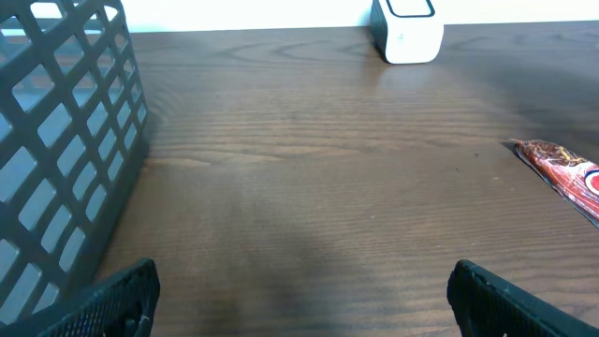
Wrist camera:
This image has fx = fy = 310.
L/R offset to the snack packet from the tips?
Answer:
For the snack packet: 26.1 cm right.
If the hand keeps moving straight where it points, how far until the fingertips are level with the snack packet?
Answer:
The snack packet is 19.3 cm ahead.
